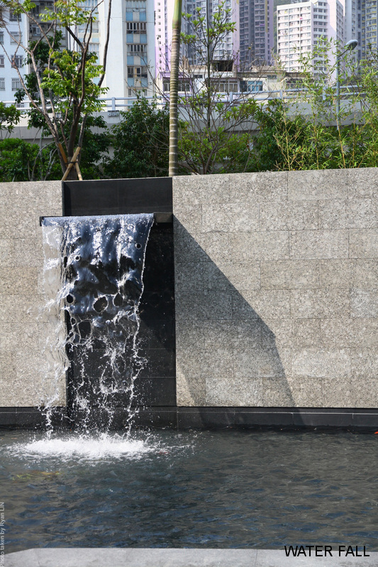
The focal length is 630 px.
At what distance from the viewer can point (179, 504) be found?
606 cm

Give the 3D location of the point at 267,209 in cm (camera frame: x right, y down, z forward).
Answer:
(109, -103, 875)

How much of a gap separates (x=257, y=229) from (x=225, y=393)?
7.69 feet

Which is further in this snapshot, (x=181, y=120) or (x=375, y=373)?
(x=181, y=120)

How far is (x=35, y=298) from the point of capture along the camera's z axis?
920cm

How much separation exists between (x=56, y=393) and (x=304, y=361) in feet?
11.8

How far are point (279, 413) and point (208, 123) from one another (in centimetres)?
954

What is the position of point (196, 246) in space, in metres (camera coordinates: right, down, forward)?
(0.10, -0.53, 8.92)

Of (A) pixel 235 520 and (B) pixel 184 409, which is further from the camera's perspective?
(B) pixel 184 409

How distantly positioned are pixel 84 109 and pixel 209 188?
7.22m

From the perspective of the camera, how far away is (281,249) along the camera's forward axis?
8.74 meters

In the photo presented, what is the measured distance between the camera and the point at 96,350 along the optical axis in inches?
360

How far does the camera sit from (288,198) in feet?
28.6

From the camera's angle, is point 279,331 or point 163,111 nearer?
point 279,331

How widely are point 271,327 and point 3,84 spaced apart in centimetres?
7837

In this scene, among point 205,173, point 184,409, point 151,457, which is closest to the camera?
point 151,457

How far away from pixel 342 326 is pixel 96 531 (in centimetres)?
458

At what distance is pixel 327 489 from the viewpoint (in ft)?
20.9

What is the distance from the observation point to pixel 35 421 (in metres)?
9.19

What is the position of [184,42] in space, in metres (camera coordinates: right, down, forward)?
(-0.14, -6.62, 17.33)

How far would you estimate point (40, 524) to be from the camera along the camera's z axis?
5.64m

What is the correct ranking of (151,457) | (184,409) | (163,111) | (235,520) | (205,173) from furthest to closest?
(163,111) → (205,173) → (184,409) → (151,457) → (235,520)

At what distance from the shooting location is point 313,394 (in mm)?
8727
